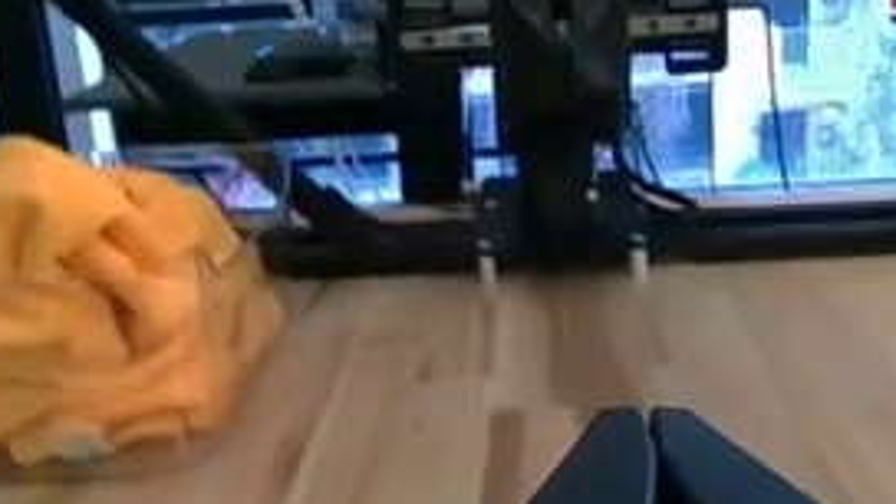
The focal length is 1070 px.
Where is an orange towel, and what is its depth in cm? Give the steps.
Position in the image: (100, 308)
Edge pixels: (73, 463), (116, 173)
Apparent size = √((116 − 73)² + (463 − 173)²) = 293 px
Actual size ≈ 14.1 cm
Depth = focal length × actual size ÷ apparent size = 1070 × 14.1 ÷ 293 = 51.5 cm
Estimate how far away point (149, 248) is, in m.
0.487
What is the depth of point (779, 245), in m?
0.784
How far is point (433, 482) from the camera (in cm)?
49.3
